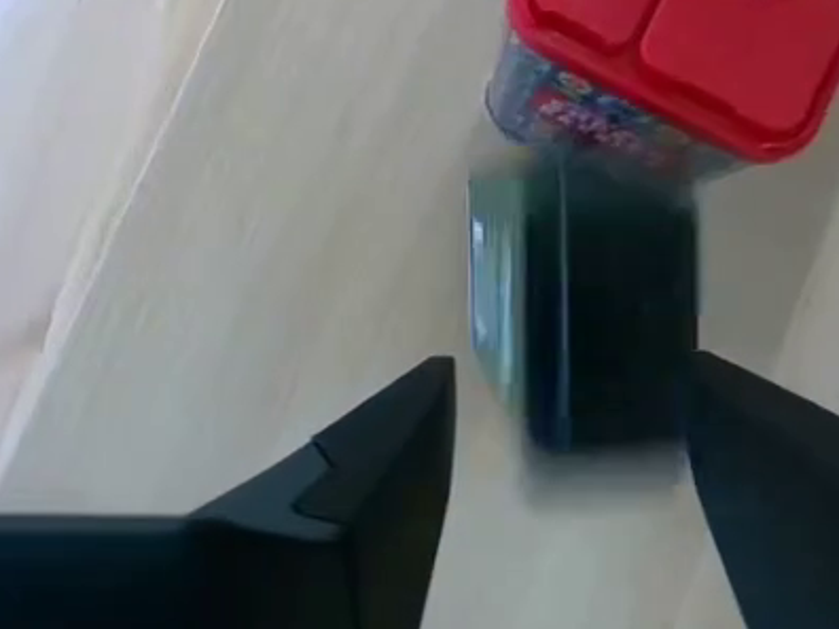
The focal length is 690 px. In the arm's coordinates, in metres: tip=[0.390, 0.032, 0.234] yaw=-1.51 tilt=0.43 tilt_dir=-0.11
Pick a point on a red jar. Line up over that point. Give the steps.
Red jar: pixel (695, 3)
Spot straight below the gripper: (564, 377)
Error right in the picture ≈ 0.027 m
Error up in the picture ≈ 0.069 m
Picture right, in the arm's axes = (cos(yaw), sin(yaw)) = (cos(-1.51), sin(-1.51)) = (0.061, -0.998)
Picture up, in the arm's axes = (-sin(yaw), cos(yaw)) = (0.998, 0.061)
Move = error right × picture right + error up × picture up = 0.027 × (0.061, -0.998) + 0.069 × (0.998, 0.061) = (0.071, -0.023) m
Goal = tip + move = (0.390, 0.032) + (0.071, -0.023) = (0.461, 0.009) m
Distance to move = √(0.071² + (-0.023)²) = 0.075 m
Lined up to begin with (within 0.02 m)? 0.075 ≥ 0.02, so no
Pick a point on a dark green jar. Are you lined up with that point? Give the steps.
Dark green jar: pixel (600, 329)
Spot straight below the gripper: (564, 377)
Error right in the picture ≈ 0.007 m
Error up in the picture ≈ 0.009 m
Picture right, in the arm's axes = (cos(yaw), sin(yaw)) = (cos(-1.51), sin(-1.51)) = (0.061, -0.998)
Picture up, in the arm's axes = (-sin(yaw), cos(yaw)) = (0.998, 0.061)
Move = error right × picture right + error up × picture up = 0.007 × (0.061, -0.998) + 0.009 × (0.998, 0.061) = (0.009, -0.006) m
Goal = tip + move = (0.390, 0.032) + (0.009, -0.006) = (0.399, 0.026) m
Distance to move = √(0.009² + (-0.006)²) = 0.011 m
Lined up (within 0.02 m)? 0.011 < 0.02, so yes
